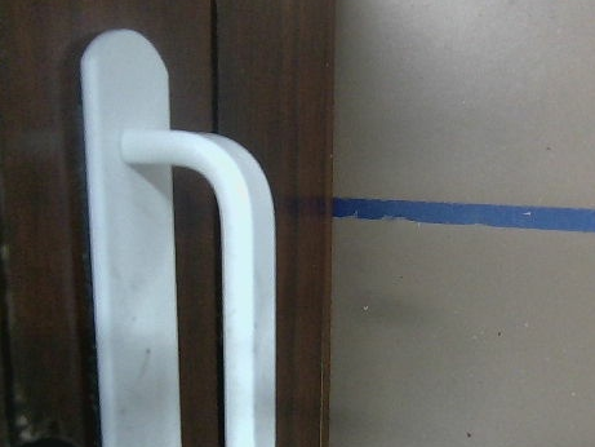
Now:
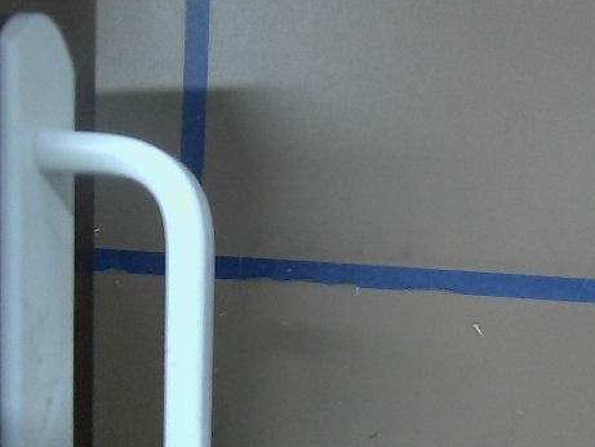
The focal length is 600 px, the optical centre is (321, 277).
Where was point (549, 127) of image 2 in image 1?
out of view
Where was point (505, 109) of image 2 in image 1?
out of view
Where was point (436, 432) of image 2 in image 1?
out of view
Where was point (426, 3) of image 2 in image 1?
out of view
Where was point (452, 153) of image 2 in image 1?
out of view
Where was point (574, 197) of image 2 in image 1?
out of view
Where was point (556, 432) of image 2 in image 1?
out of view
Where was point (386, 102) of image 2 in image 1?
out of view
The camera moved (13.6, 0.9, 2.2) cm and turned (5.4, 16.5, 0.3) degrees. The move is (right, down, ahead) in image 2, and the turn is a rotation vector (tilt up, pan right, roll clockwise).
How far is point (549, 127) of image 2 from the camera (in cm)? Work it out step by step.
Match in image 1: out of view, so can't triangulate
Estimated depth ≈ 24.0 cm
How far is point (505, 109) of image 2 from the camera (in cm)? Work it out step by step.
Match in image 1: out of view, so can't triangulate
Estimated depth ≈ 24.1 cm
